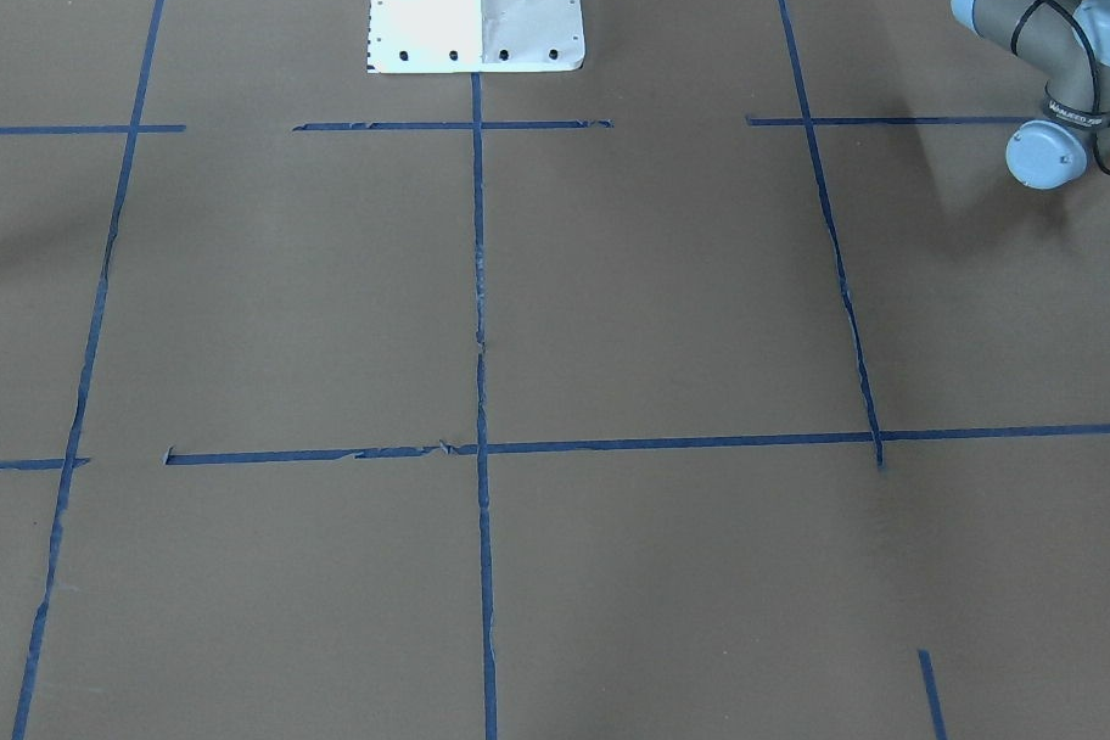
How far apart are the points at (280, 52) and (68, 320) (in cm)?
40.4
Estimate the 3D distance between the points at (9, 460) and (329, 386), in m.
0.31
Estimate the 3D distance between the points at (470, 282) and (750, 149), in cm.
37.8
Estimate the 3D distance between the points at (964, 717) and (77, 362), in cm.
91.0
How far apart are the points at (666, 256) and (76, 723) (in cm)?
71.8
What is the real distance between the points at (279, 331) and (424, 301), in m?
0.15
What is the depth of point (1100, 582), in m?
0.81
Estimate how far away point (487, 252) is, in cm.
92.2
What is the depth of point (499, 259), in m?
0.92
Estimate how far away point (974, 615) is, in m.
0.78
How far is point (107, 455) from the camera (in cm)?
81.5
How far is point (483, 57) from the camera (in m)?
1.01
